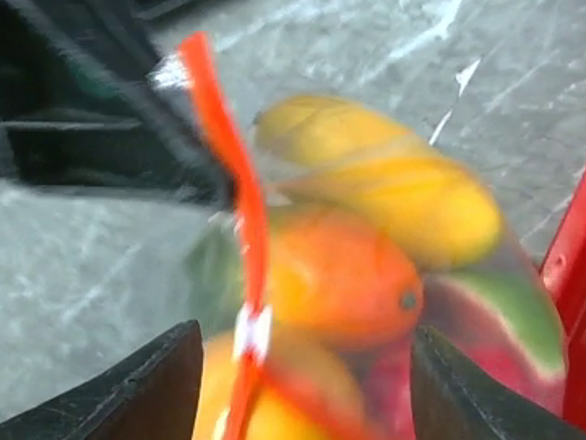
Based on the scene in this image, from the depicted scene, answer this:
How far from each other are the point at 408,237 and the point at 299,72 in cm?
25.4

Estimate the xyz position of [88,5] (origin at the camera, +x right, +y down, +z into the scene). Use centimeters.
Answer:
(-6.2, -6.5, 20.0)

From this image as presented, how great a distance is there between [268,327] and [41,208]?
1.366 feet

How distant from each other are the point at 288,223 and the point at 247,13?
317 mm

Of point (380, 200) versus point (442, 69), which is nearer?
point (380, 200)

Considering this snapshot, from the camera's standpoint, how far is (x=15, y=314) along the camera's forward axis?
535mm

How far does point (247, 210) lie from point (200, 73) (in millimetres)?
43

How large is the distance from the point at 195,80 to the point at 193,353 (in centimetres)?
9.0

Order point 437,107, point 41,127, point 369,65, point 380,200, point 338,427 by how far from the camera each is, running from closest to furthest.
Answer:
point 338,427
point 41,127
point 380,200
point 437,107
point 369,65

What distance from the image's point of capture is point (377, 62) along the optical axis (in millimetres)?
443

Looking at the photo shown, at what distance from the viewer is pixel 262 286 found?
0.612 feet

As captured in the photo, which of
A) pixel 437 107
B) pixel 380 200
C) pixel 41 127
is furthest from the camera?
pixel 437 107

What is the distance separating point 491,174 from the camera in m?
0.391

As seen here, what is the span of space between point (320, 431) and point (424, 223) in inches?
4.01

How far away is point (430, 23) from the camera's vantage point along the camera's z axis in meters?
0.433

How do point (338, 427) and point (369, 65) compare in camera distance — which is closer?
point (338, 427)

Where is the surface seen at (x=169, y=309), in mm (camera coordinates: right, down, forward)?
(-90, 66, 470)

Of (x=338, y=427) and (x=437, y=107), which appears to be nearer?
(x=338, y=427)

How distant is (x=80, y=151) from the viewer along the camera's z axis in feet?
0.717

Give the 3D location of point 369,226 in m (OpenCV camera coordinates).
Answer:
(0.029, 0.003, 0.242)

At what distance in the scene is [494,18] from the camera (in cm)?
41.4

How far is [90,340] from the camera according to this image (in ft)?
1.622

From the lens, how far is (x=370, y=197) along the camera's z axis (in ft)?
0.834
